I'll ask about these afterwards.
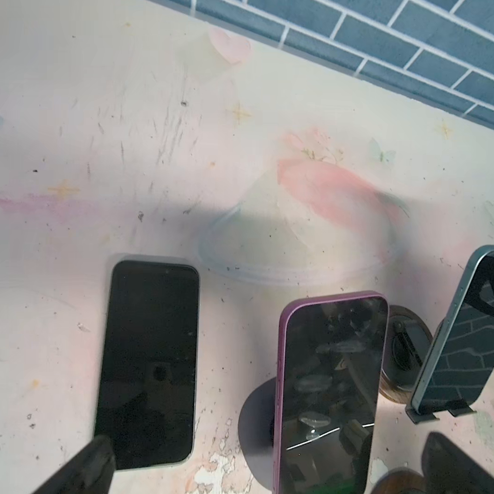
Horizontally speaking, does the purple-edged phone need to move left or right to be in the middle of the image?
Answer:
Left.
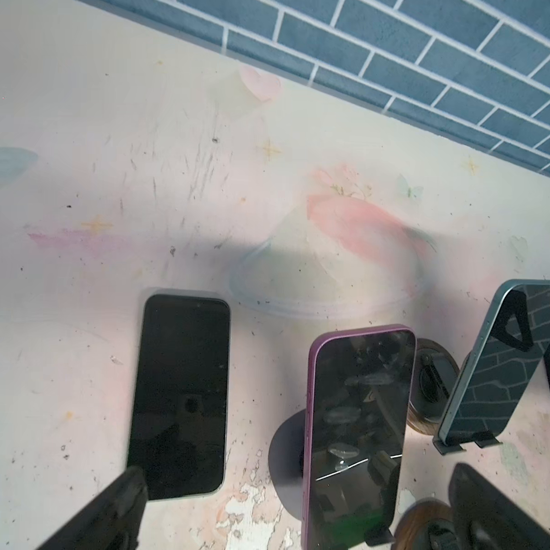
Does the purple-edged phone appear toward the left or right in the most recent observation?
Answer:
Right.
